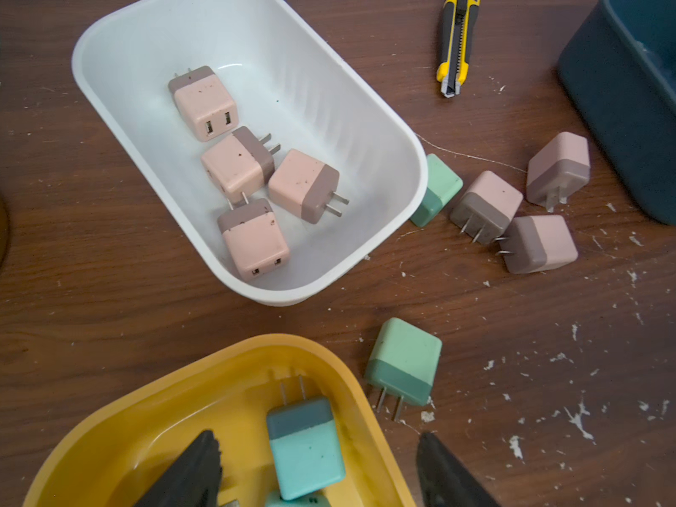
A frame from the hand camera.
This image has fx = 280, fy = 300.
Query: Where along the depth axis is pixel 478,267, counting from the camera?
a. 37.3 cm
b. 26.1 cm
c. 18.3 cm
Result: b. 26.1 cm
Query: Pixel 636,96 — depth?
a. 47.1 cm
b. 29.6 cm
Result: b. 29.6 cm
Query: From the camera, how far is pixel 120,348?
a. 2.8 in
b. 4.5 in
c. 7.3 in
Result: c. 7.3 in
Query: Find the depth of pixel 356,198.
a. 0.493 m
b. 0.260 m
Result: b. 0.260 m
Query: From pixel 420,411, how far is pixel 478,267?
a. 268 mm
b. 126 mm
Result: b. 126 mm
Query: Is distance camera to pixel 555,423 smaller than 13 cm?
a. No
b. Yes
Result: a. No
